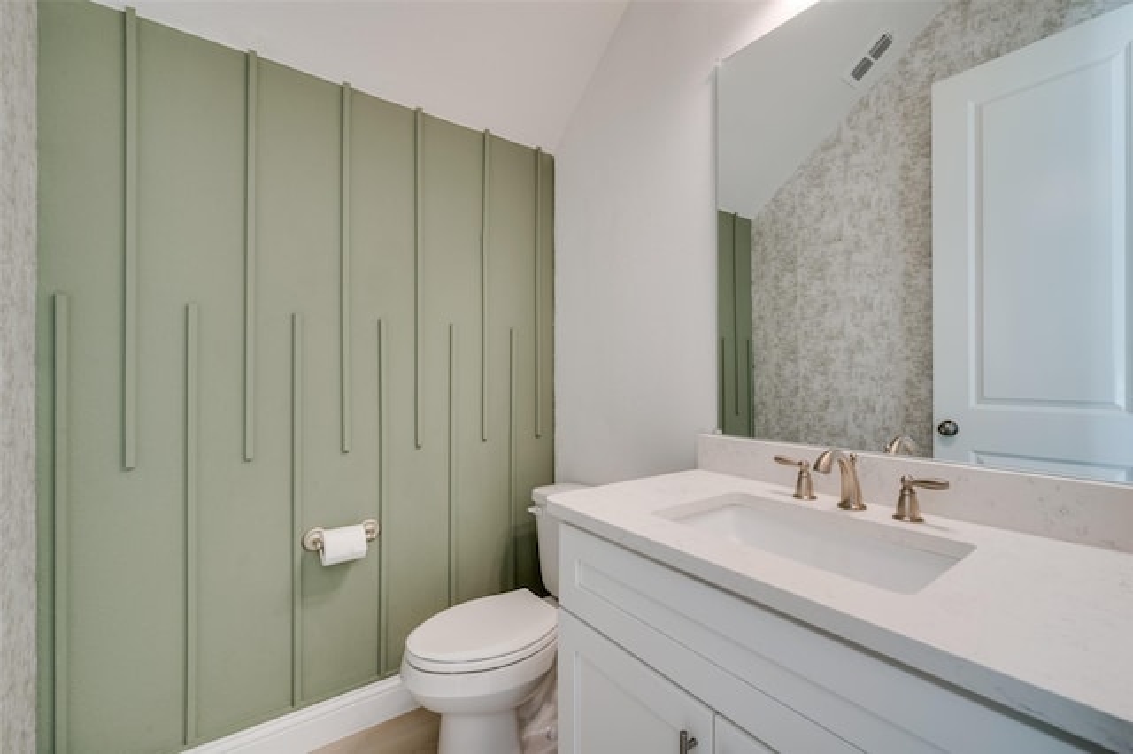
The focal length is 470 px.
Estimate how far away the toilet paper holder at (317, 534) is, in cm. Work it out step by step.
Opposite edges: (302, 542), (379, 528)
True size ~ 24.6 cm
Size in pixels = sqrt((379 - 302)**2 + (542 - 528)**2) = 78 px
Distance from the camera = focal length * true size / size in pixels = 470 * 24.6 / 78 = 148.2 cm
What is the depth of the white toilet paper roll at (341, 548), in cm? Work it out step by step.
Opposite edges: (319, 551), (368, 543)
True size ~ 15.5 cm
Size in pixels = sqrt((368 - 319)**2 + (551 - 543)**2) = 50 px
Distance from the camera = focal length * true size / size in pixels = 470 * 15.5 / 50 = 145.7 cm
